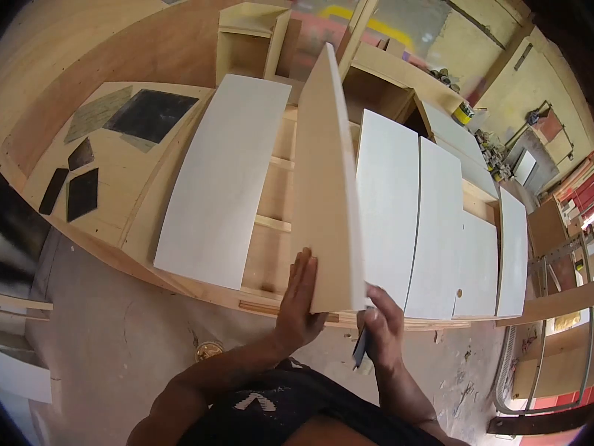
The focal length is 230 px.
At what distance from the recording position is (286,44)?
6.120 ft

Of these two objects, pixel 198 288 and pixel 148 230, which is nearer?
pixel 148 230

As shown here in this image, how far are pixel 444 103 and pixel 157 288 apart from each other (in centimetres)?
270.7

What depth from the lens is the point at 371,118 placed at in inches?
28.49

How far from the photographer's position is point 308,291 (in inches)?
13.32

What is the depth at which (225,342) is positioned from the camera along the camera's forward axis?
112.3 cm

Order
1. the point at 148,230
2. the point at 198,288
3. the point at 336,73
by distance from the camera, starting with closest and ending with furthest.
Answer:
the point at 336,73, the point at 148,230, the point at 198,288

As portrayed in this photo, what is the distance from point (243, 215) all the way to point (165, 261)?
23.8cm

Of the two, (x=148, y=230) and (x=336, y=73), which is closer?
(x=336, y=73)

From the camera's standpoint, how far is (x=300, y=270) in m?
0.360

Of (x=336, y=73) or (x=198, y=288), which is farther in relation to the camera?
(x=198, y=288)

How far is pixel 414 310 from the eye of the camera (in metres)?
0.606

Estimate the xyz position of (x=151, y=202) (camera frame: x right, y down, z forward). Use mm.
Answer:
(-346, -48, 461)

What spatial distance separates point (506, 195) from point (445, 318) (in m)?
0.753

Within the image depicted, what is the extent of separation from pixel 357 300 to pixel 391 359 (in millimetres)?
138

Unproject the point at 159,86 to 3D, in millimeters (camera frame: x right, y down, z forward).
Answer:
(-508, -495, 611)

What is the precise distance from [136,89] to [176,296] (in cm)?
108.5

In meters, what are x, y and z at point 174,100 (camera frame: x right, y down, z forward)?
(-0.395, -0.391, 0.581)

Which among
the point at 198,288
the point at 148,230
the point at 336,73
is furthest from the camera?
the point at 198,288

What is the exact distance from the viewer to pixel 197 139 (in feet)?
1.907

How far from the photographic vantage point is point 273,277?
0.616m

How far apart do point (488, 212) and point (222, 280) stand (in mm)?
1205

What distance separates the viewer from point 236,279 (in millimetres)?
546
